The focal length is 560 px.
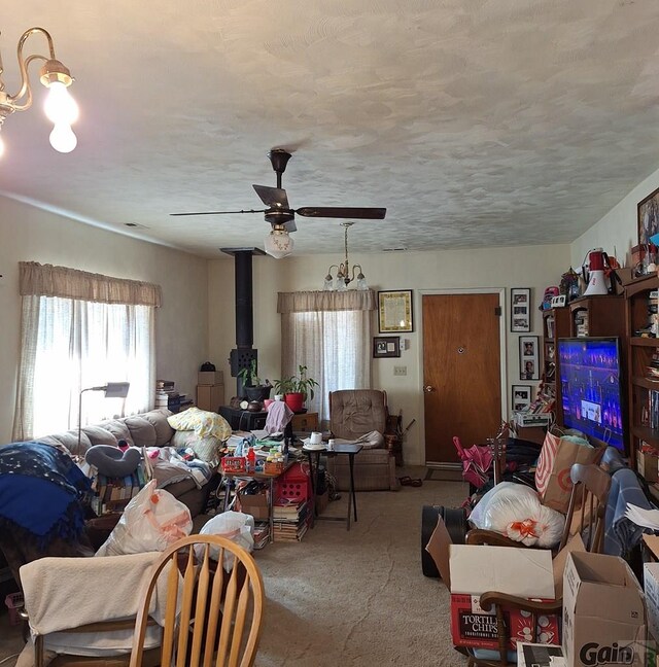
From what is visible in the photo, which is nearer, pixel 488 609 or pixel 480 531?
pixel 488 609

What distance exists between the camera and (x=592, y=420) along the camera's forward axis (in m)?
3.88

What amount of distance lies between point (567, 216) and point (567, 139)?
198 centimetres

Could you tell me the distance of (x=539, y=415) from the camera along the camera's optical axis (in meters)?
5.02

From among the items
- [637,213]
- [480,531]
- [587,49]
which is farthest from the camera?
[637,213]

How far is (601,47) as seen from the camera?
1967 mm

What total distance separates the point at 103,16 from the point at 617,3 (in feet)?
5.24

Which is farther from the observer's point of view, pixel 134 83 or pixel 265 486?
pixel 265 486

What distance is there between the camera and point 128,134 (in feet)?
9.02

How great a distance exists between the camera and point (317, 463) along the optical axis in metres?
4.75

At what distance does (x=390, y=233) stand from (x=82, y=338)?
2936 millimetres

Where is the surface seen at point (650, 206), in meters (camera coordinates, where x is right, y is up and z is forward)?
(2.00, 0.79, 3.47)

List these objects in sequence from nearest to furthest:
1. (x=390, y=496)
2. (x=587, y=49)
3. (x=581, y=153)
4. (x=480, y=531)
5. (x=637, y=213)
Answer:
(x=587, y=49) < (x=480, y=531) < (x=581, y=153) < (x=637, y=213) < (x=390, y=496)

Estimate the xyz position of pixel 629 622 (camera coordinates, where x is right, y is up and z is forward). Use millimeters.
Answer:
(808, -778, 1500)

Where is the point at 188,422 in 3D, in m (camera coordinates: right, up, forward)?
(-1.37, -0.87, 5.44)

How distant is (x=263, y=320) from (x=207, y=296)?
801 millimetres

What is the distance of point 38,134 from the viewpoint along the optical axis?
2.72 m

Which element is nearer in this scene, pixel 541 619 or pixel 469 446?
pixel 541 619

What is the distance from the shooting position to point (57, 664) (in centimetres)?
202

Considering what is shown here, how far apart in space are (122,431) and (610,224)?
4.43 metres

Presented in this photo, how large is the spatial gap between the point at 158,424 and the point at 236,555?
413 centimetres

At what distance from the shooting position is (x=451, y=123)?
8.75 ft

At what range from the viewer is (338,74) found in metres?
2.15
